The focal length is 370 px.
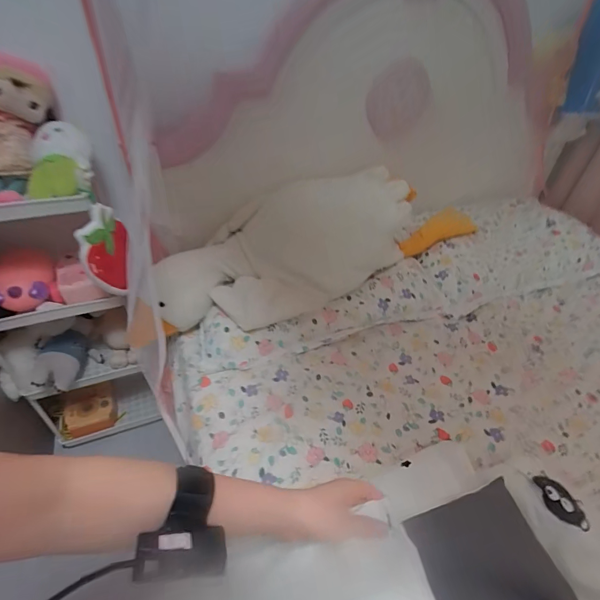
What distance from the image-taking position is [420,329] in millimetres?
1009

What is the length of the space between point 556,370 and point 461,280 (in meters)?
0.328

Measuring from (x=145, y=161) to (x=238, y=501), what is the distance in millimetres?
819

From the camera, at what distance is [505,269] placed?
113.7 cm

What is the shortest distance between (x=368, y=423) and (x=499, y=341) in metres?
0.463

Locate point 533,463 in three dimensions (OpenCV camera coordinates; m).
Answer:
(0.436, 0.304, 0.686)

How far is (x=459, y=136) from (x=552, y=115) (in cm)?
30.1

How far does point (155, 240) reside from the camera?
3.766 ft

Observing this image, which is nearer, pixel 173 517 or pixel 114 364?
pixel 173 517

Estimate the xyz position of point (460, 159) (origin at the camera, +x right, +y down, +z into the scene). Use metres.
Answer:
(0.543, -0.476, 1.246)

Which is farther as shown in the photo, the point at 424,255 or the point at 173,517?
the point at 424,255

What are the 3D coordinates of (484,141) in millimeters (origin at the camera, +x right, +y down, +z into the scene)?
(609, -523, 1214)

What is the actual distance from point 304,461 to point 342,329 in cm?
36.3

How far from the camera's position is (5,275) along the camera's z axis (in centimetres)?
85.9

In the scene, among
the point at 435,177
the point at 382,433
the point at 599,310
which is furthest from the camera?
the point at 435,177

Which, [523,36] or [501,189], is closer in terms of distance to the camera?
[523,36]

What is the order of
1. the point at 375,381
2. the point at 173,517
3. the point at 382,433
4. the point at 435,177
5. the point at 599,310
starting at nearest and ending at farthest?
the point at 173,517 → the point at 382,433 → the point at 375,381 → the point at 599,310 → the point at 435,177

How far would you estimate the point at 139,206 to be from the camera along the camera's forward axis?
3.401ft

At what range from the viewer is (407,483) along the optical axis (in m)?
0.630

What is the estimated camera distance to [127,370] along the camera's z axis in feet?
3.639

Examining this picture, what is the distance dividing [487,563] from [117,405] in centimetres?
120.3

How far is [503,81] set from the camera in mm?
1077

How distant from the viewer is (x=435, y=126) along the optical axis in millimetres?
1132
